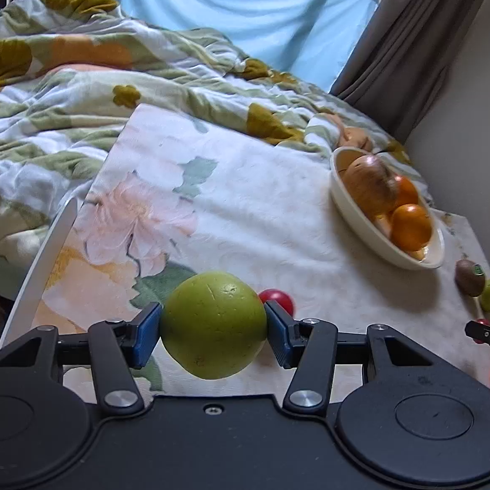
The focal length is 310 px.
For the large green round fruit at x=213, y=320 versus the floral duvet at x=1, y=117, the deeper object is the floral duvet.
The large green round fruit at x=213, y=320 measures 1.7 inches across.
